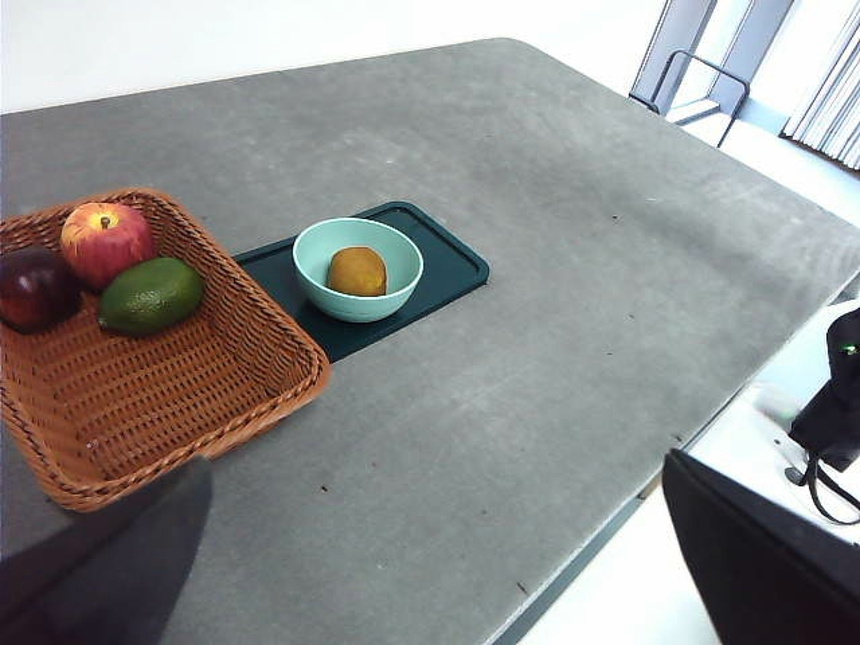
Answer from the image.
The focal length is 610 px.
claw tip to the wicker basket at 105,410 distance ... 42 centimeters
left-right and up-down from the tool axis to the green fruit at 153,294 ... 23 centimeters left, then 8 centimeters down
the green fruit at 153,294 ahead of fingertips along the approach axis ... 36 centimeters
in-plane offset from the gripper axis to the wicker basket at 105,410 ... 25 centimeters left, then 15 centimeters down
